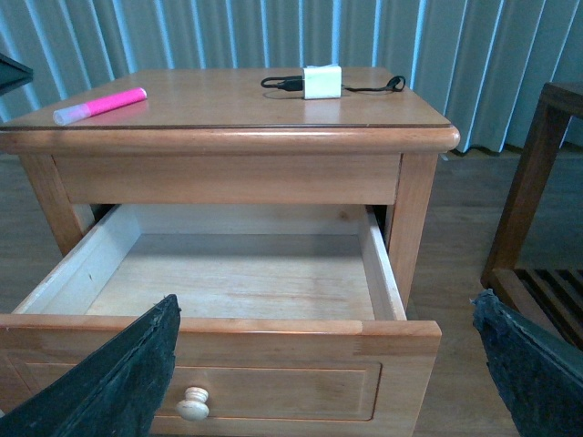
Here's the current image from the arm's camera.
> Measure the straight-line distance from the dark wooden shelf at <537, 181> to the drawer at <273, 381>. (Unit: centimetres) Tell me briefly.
Roughly 72.7 cm.
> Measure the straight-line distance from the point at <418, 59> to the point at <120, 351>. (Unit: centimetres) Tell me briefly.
Roughly 175.8 cm.
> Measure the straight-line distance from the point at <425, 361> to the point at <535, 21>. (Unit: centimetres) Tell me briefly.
Roughly 168.3 cm.
